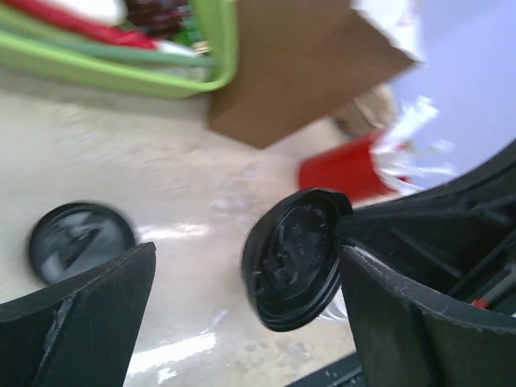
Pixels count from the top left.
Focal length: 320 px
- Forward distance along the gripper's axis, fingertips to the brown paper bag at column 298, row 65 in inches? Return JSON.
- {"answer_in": 9.5}
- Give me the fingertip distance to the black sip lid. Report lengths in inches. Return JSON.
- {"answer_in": 2.1}
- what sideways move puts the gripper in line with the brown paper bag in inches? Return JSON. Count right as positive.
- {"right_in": 1.9}
